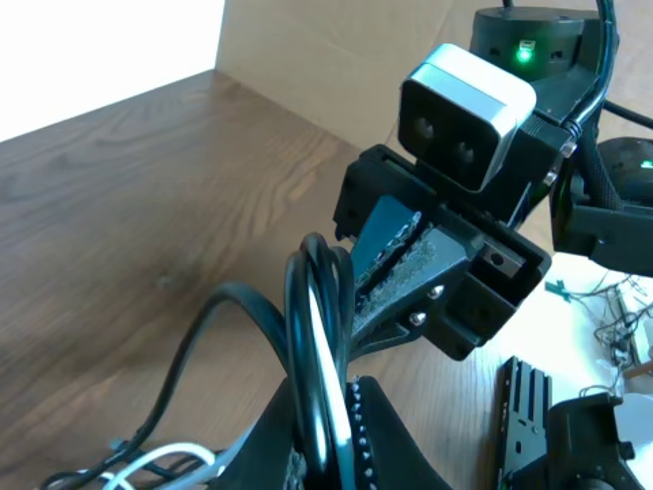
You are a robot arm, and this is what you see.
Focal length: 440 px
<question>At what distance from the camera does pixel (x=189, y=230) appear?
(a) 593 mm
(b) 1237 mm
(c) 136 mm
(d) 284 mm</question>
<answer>a</answer>
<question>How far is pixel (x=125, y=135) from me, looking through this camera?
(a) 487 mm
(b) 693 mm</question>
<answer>b</answer>
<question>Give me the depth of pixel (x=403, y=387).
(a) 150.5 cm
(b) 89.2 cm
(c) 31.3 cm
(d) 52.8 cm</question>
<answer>d</answer>
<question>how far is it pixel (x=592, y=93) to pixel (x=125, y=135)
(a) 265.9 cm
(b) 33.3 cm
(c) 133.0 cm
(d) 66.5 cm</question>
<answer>d</answer>
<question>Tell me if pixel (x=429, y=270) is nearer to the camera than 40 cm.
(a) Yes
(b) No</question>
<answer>a</answer>
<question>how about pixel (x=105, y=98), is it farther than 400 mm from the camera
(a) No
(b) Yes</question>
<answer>b</answer>
